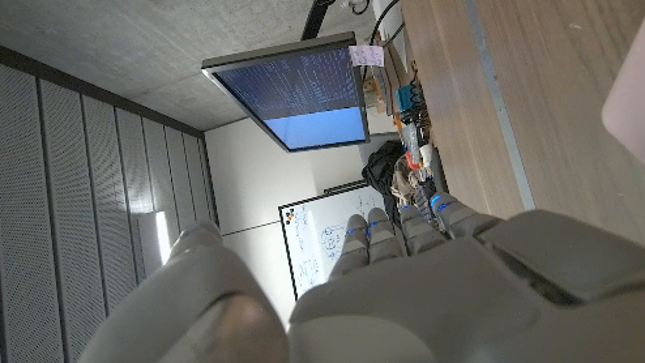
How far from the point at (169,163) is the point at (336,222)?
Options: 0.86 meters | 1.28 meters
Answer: 1.28 meters
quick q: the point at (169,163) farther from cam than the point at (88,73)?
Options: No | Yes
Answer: Yes
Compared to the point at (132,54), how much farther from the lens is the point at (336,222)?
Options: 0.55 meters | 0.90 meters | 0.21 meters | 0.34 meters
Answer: 0.55 meters
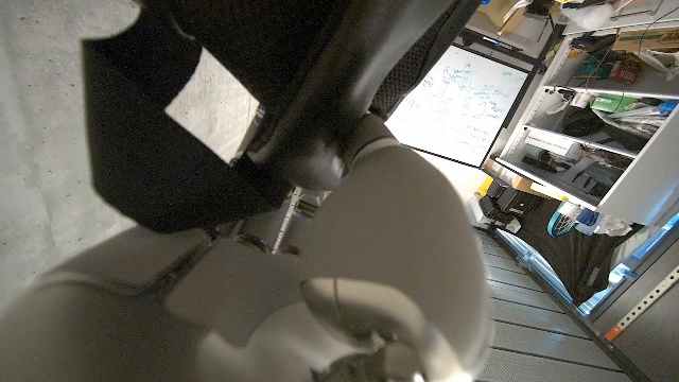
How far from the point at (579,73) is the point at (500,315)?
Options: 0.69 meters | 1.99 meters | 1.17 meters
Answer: 1.99 meters
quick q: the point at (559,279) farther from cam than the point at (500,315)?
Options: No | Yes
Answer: Yes
